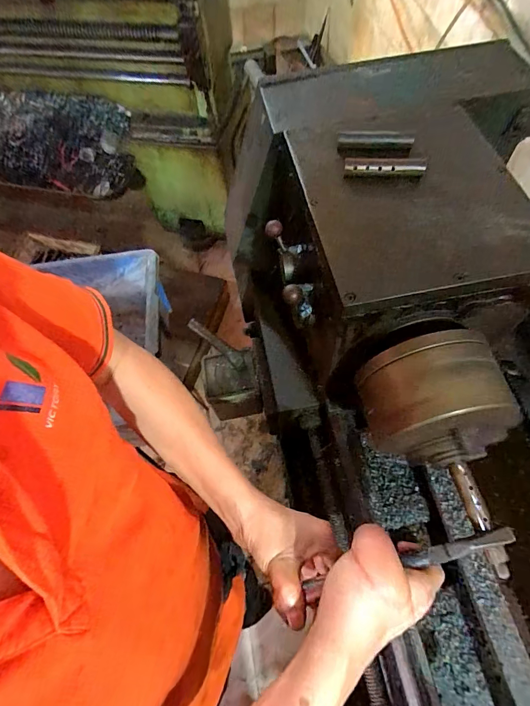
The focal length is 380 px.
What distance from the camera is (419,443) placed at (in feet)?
1.030

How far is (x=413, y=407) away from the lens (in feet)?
1.007

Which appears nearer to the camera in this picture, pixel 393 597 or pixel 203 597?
pixel 393 597

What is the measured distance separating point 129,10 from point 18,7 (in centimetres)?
36.0

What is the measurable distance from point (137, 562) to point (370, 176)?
0.384 m

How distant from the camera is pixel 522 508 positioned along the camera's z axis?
23.13 inches

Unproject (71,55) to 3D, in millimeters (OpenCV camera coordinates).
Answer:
(-623, -961, 1230)

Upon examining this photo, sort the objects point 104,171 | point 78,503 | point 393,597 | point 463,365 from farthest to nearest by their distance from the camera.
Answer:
point 104,171, point 463,365, point 393,597, point 78,503

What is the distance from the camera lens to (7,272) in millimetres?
265

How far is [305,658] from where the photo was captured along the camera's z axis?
253 millimetres

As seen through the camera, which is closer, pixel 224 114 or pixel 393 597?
pixel 393 597

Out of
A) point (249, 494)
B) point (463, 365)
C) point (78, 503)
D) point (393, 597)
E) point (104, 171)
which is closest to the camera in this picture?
point (78, 503)

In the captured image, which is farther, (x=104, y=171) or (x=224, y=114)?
(x=104, y=171)

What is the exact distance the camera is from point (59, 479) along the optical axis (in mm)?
222

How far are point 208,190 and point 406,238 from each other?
1.411 metres

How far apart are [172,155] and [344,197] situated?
1.337 m

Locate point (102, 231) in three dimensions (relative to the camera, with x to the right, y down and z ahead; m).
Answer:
(-0.849, -0.635, 1.988)

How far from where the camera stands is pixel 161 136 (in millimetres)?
1418

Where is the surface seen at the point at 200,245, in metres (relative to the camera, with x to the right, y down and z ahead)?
(-0.313, -0.519, 1.836)

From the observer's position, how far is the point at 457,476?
1.055 feet

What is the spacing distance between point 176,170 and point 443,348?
150.1cm

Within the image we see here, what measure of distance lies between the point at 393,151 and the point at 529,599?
0.630m

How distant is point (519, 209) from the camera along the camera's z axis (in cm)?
34.5
